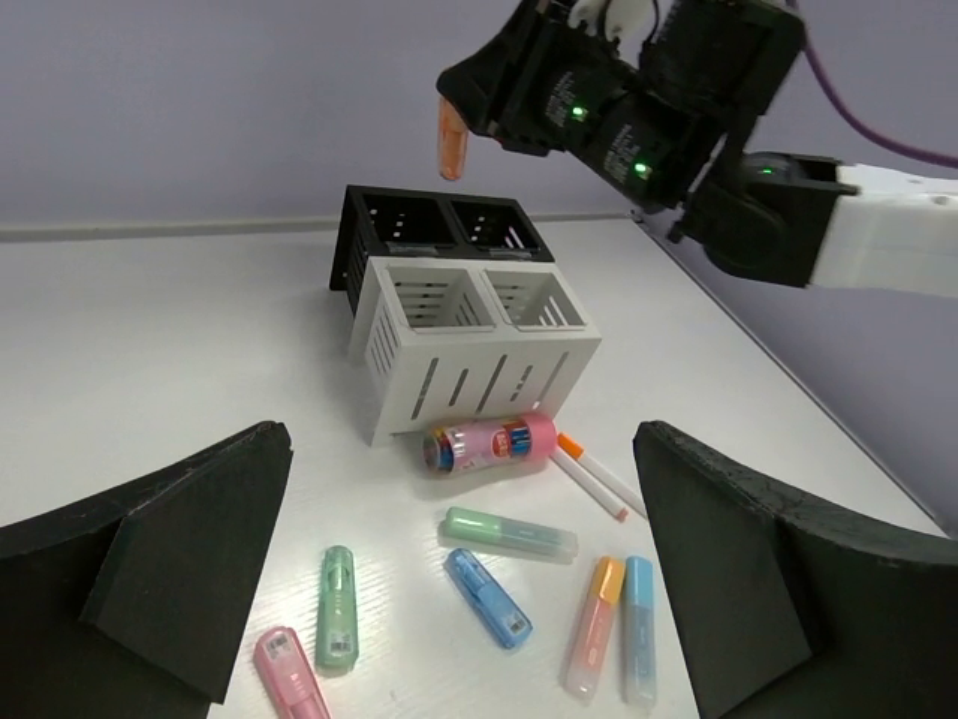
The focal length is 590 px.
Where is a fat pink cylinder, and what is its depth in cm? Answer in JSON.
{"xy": [484, 444], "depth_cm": 50.7}
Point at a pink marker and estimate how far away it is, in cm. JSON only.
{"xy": [292, 673], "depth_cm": 36.7}
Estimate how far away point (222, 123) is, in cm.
61.1
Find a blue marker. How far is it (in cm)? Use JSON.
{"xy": [487, 598], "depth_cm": 44.3}
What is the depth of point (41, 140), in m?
0.543
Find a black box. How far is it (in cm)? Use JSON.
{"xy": [433, 223], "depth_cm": 59.2}
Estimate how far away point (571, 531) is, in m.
0.523
